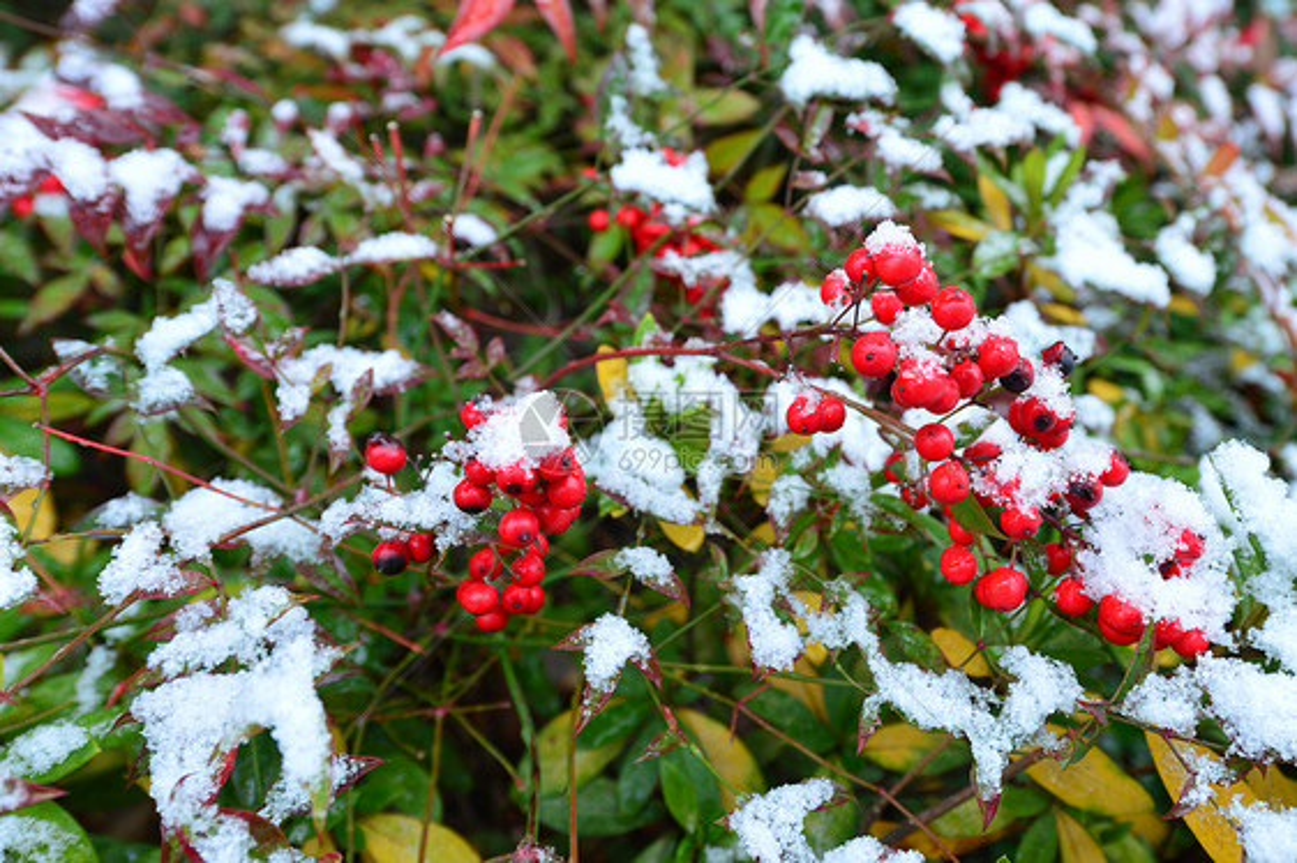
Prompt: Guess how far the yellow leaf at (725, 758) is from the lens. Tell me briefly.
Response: Measured from the camera, the yellow leaf at (725, 758) is 190 mm away.

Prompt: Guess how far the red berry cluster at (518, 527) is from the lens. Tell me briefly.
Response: Measured from the camera, the red berry cluster at (518, 527) is 147 mm away.

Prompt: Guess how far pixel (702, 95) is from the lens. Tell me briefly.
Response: Measured from the camera, pixel (702, 95) is 268 mm away.

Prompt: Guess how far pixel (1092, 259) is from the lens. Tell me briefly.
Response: Measured from the camera, pixel (1092, 259) is 219 mm away.

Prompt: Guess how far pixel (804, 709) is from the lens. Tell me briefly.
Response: Measured from the camera, pixel (804, 709) is 195 mm away.

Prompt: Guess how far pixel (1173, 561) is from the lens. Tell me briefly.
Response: Measured from the camera, pixel (1173, 561) is 156 mm away.

